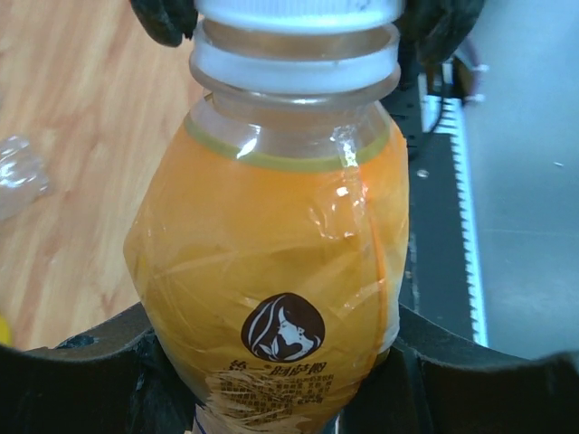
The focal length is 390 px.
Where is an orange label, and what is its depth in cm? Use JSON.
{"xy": [267, 241], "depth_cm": 5.7}
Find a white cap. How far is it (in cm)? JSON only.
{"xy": [312, 17], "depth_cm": 5.2}
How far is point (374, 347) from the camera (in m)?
0.069
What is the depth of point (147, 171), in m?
0.377
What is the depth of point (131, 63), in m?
0.417
